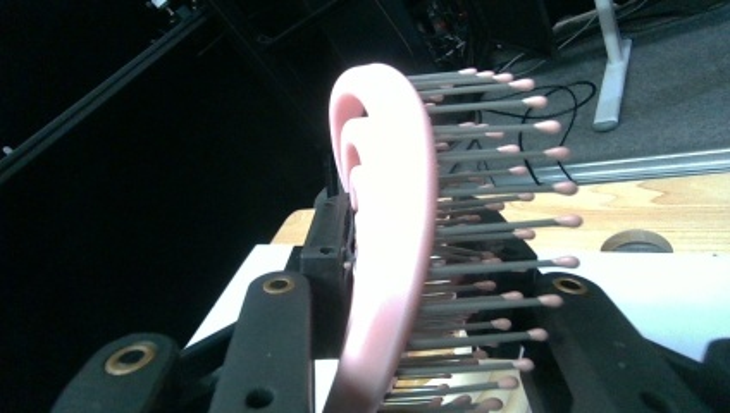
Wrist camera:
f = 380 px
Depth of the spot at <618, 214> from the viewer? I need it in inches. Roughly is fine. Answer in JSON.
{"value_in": 13}
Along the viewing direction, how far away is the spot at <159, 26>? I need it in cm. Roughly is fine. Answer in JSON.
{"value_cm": 116}
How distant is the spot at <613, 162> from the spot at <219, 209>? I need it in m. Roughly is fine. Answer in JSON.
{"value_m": 1.24}
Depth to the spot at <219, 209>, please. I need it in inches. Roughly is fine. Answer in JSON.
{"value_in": 49}
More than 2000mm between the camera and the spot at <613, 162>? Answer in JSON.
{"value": false}
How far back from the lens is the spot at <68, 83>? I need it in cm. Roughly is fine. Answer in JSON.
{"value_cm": 99}
